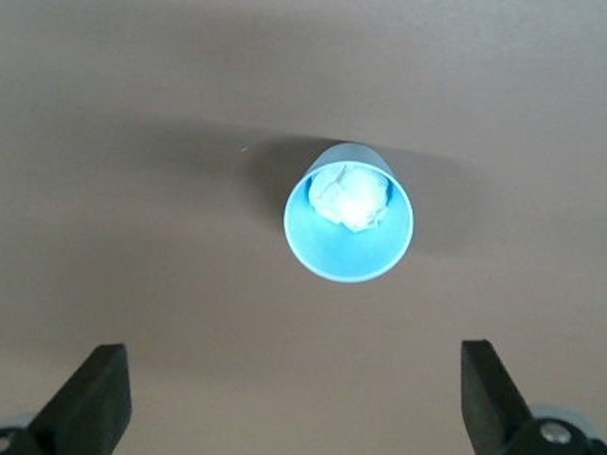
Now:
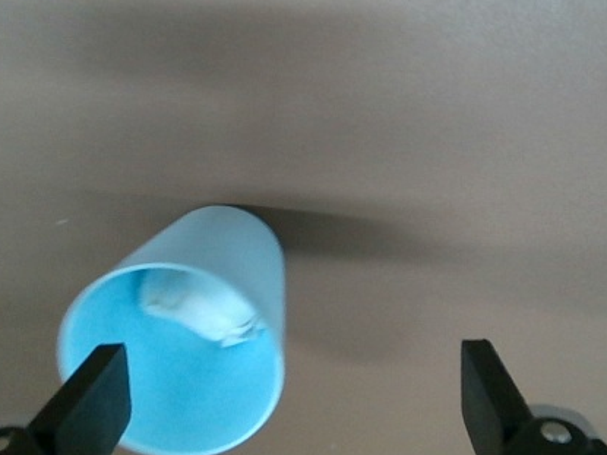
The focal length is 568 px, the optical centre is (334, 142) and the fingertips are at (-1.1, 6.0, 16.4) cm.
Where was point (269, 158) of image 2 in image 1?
[385, 114]
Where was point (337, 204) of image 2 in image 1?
[426, 146]
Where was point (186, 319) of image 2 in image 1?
[333, 215]
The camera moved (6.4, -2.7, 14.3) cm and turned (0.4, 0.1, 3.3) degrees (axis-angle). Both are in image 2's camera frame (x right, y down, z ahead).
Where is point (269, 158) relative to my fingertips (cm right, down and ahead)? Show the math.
Match in image 1: (385, 114)
Lens distortion: small
With the camera's turn undone = (385, 114) rotated by (-0.4, -0.1, -3.3) degrees = (382, 115)
Shift in x = 382 - 269 = 113 px
Pixels from centre = 382 - 334 = 48 px
Depth = (focal length · move right - pixels from centre · move ahead) / shift = (568 · 6.4 - 48 · 14.3) / 113 = (3635.2 - 686.4) / 113 = 2948.8 / 113 = 26.1 cm
Right of the camera = (x - centre x) · depth / focal length = (269 - 334) · 26.1 / 568 = -3.0 cm
Down from the camera = (y - centre y) · depth / focal length = (158 - 142) · 26.1 / 568 = 0.7 cm
Offset = (right, down, depth) - fingertips = (-3.0, 0.7, 26.1) - (-1.1, 6.0, 16.4) = (-1.9, -5.3, 9.7) cm
Between the fingers? no
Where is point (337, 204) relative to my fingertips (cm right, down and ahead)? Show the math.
Match in image 1: (426, 146)
Lens distortion: small
With the camera's turn undone = (426, 146) rotated by (-0.4, -0.1, -3.3) degrees = (425, 145)
Shift in x = 425 - 337 = 88 px
Pixels from centre = 425 - 334 = 91 px
Depth = (focal length · move right - pixels from centre · move ahead) / shift = (568 · 6.4 - 91 · 14.3) / 88 = (3635.2 - 1301.3) / 88 = 2333.9 / 88 = 26.5 cm
Right of the camera = (x - centre x) · depth / focal length = (337 - 334) · 26.5 / 568 = 0.1 cm
Down from the camera = (y - centre y) · depth / focal length = (204 - 142) · 26.5 / 568 = 2.9 cm
Offset = (right, down, depth) - fingertips = (0.1, 2.9, 26.5) - (-1.1, 6.0, 16.4) = (1.2, -3.1, 10.1) cm
Between the fingers? no
